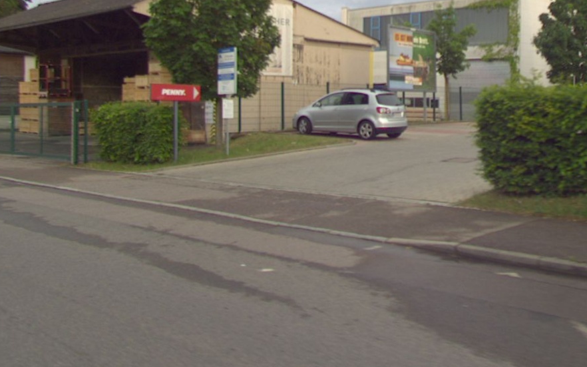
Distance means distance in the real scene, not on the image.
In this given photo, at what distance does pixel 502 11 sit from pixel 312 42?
22.8m

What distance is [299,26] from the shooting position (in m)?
30.9

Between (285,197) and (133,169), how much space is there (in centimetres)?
737

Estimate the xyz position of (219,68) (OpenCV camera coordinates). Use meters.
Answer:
(-2.12, -3.25, 19.38)

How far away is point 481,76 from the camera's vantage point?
4988cm

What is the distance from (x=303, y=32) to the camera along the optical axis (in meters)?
31.1

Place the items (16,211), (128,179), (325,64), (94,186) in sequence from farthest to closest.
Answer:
(325,64) > (128,179) > (94,186) > (16,211)

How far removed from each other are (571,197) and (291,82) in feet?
72.8

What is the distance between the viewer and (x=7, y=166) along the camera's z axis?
871 inches

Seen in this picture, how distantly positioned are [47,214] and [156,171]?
5781mm

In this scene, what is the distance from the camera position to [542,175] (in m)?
9.68

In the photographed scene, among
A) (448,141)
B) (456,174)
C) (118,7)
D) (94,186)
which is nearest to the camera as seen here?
(456,174)

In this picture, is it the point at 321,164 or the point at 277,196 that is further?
the point at 321,164

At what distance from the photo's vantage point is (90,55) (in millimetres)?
35722

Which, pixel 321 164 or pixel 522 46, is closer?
pixel 321 164

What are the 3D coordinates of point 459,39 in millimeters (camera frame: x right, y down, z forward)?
(7799, -6499, 30063)

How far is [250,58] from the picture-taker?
19108mm

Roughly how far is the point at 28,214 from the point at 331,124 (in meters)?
11.8

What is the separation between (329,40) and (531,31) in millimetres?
22802

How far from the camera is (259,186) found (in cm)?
1379

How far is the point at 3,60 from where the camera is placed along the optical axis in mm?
43840

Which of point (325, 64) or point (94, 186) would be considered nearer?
point (94, 186)

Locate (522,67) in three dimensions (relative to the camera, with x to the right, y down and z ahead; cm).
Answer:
(1704, -825, 4727)
